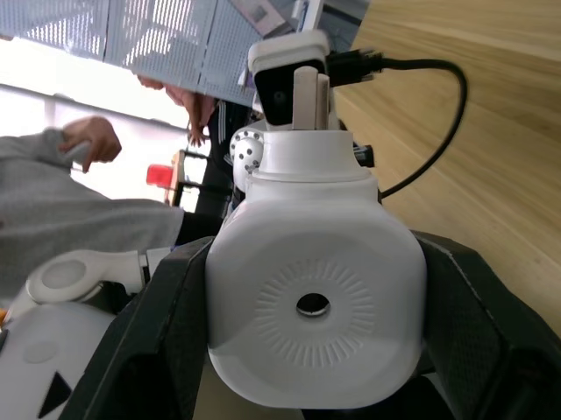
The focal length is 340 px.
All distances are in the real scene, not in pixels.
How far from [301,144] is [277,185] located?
0.038 ft

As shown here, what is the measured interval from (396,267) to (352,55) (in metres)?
0.172

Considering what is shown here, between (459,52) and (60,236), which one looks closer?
(459,52)

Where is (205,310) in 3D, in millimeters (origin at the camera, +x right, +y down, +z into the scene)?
(-19, 26, 86)

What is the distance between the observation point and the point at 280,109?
0.221 meters

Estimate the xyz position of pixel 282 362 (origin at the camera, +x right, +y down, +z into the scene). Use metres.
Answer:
(0.001, 0.040, 0.089)

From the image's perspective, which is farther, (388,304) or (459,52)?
(459,52)

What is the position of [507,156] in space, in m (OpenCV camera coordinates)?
(0.213, -0.049, 0.319)

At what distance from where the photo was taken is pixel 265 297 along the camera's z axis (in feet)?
0.275

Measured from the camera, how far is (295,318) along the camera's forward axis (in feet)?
0.282

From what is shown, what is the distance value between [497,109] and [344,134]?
0.326 metres

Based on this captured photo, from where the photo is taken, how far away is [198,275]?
0.082 m

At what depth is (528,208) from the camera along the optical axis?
0.968ft

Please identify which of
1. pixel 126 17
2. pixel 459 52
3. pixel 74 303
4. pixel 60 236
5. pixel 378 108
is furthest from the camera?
pixel 126 17

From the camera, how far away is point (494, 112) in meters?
0.338

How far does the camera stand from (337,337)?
0.285ft

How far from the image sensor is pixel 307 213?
8.0cm

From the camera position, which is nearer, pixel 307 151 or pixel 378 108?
pixel 307 151

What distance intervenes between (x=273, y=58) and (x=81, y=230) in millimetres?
765

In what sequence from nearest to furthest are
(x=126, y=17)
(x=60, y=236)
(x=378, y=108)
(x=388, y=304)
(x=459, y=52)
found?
1. (x=388, y=304)
2. (x=459, y=52)
3. (x=378, y=108)
4. (x=60, y=236)
5. (x=126, y=17)

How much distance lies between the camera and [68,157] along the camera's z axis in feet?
2.841

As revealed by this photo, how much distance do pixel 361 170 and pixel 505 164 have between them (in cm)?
29.9

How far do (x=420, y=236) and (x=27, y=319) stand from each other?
297 millimetres
